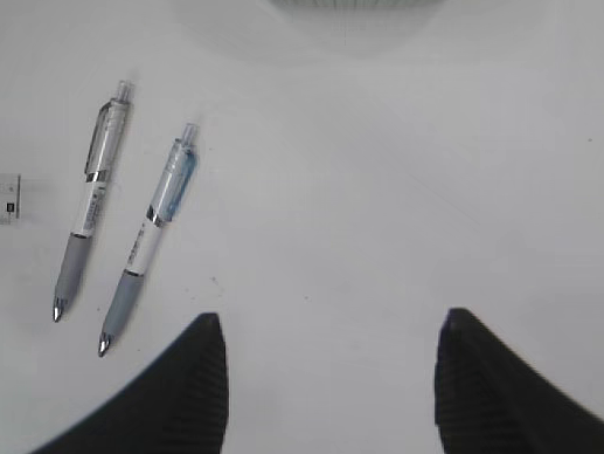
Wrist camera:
I want to know how far the spot at (193, 243) is from the camera.
a: 7.5 inches
b: 14.1 inches
c: 4.0 inches
d: 26.4 inches
b: 14.1 inches
need distance the spot at (105, 43) to the spot at (318, 26)
a: 5.1 inches
b: 2.6 inches
c: 0.7 inches
d: 1.4 inches
a: 5.1 inches
how far away is the spot at (229, 68) from the spot at (257, 310)
a: 3.5 inches
b: 2.1 inches
c: 5.9 inches
c: 5.9 inches
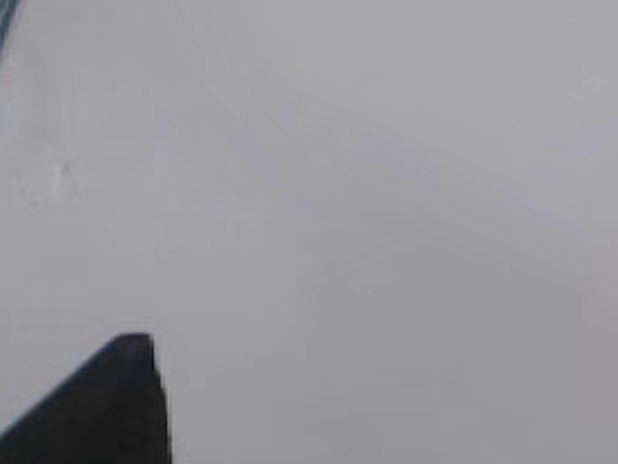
I want to know how far the spot at (244, 34) is from the camera.
a: 16.8 inches
b: 9.5 inches
c: 5.4 inches
d: 29.5 inches
a: 16.8 inches
need distance the spot at (97, 224) to the spot at (416, 378)
a: 5.2 inches
b: 20.2 inches
c: 10.3 inches
a: 5.2 inches
how far away is the spot at (478, 137) from the spot at (244, 34)
a: 3.9 inches
b: 6.3 inches
c: 10.1 inches
d: 2.4 inches
a: 3.9 inches
